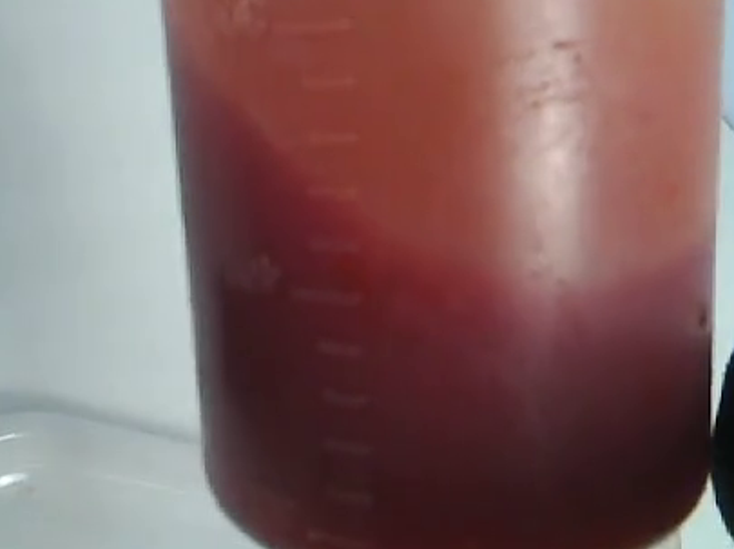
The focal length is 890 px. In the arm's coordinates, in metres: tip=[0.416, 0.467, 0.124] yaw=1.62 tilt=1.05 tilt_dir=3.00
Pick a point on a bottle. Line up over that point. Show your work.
Bottle: at (444, 15)
Where the gripper would land: (343, 453)
Gap right in the image ≈ -0.014 m (as if seen from straight overhead; perspective puts the point's pixel right of the landing spot)
Gap up in the image ≈ 0.013 m
Image right, in the arm's axes = (cos(yaw), sin(yaw)) = (cos(1.62), sin(1.62)) = (-0.049, 0.999)
Image up, in the arm's axes = (-sin(yaw), cos(yaw)) = (-0.999, -0.049)
Move = gap right · image right + gap up · image up = -0.014 · (-0.049, 0.999) + 0.013 · (-0.999, -0.049) = (-0.012, -0.015) m
New position = tip + move = (0.416, 0.467) + (-0.012, -0.015) = (0.404, 0.452) m
Distance to move = √((-0.012)² + (-0.015)²) = 0.019 m
Lined up before the move (within 0.02 m)? 0.019 < 0.02, so yes
